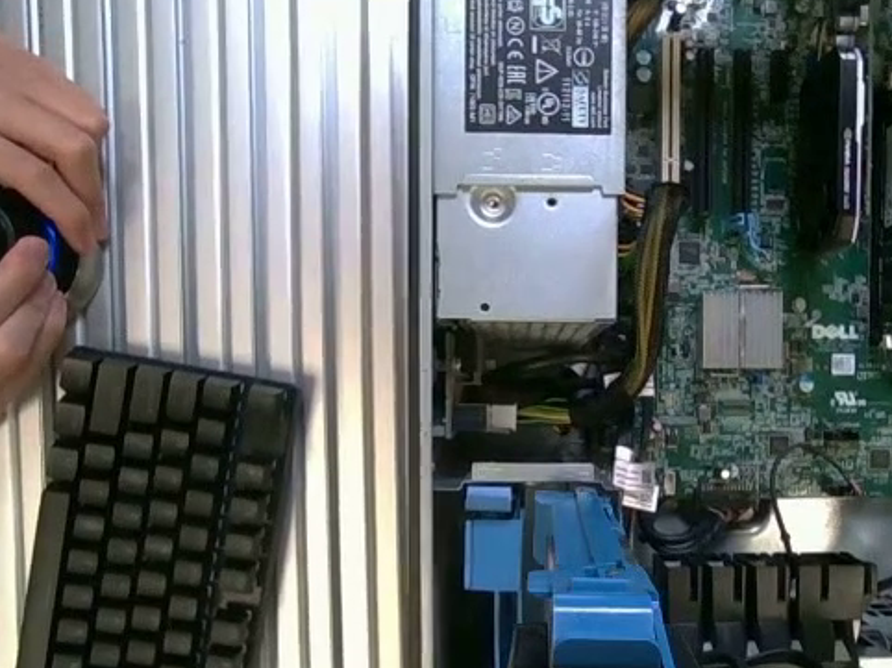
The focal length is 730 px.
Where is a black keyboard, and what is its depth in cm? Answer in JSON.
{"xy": [156, 544], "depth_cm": 38.7}
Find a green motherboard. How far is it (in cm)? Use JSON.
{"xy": [792, 343], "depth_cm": 40.7}
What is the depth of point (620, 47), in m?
0.251
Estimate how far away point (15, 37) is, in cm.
40.7
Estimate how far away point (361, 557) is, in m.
0.428
